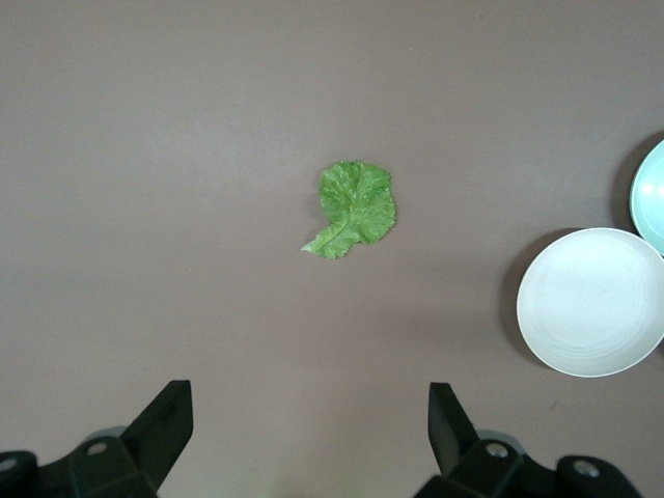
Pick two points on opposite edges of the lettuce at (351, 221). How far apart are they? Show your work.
Actual span ≈ 14.1 cm
Opposite edges: (343, 255), (366, 164)
Span in the image = √((366 − 343)² + (255 − 164)²) = 94 px
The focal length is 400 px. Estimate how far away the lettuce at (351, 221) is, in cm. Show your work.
Depth = focal length × actual span / span in the image = 400 × 14.1 / 94 = 60.0 cm
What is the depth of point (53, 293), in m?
0.653
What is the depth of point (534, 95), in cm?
57.5
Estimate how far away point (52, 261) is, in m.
0.645
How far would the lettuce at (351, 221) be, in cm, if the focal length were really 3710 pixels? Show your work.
Depth = focal length × actual span / span in the image = 3710 × 14.1 / 94 = 556.5 cm
